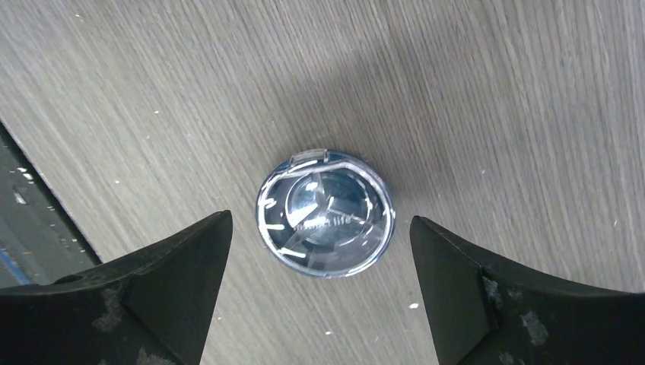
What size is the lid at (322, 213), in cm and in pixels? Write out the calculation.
Real size: about 7.3 cm
Edges: (256, 213), (394, 213)
Size in the image = 394 - 256 = 138 px
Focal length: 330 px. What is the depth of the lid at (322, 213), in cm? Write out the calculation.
Distance = focal length * real size / size in the image = 330 * 7.3 / 138 = 17.5 cm
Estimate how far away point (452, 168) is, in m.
0.176
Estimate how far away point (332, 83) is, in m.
0.167
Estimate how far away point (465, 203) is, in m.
0.182
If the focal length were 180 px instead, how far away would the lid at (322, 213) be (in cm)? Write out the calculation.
Distance = focal length * real size / size in the image = 180 * 7.3 / 138 = 9.5 cm
